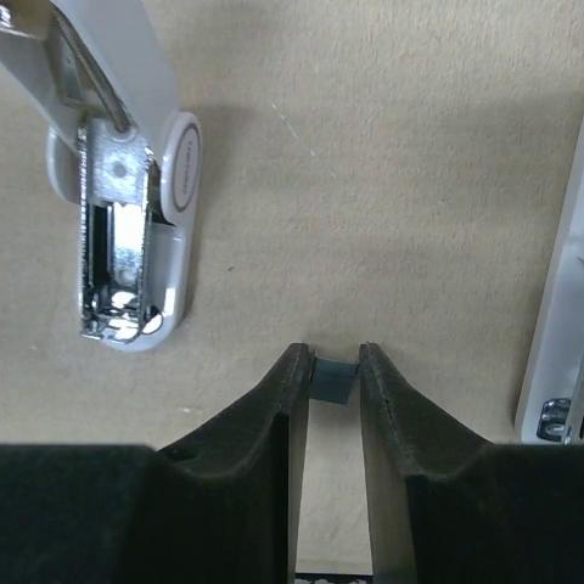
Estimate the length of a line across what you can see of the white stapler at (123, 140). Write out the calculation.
Real span ≈ 3.2 cm
Opposite edges: (49, 172), (187, 113)
Span in pixels = √((187 - 49)² + (172 - 113)²) = 150 px
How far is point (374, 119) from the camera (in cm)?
13.4
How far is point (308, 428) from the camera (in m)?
0.163
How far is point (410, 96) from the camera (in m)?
0.132
